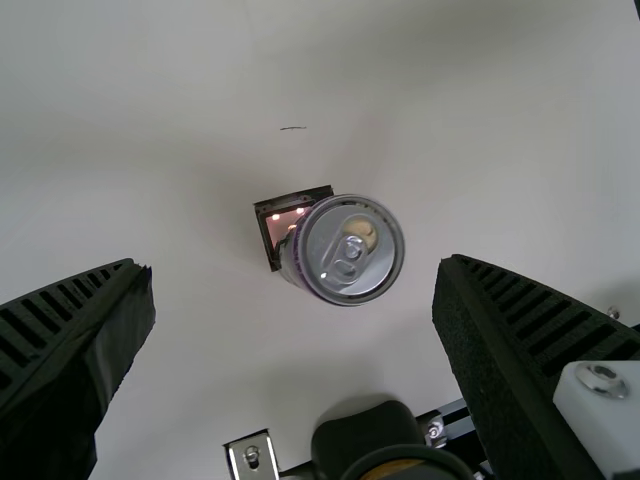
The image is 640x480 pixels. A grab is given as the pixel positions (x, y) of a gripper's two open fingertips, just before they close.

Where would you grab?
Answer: [[333, 182], [342, 319]]

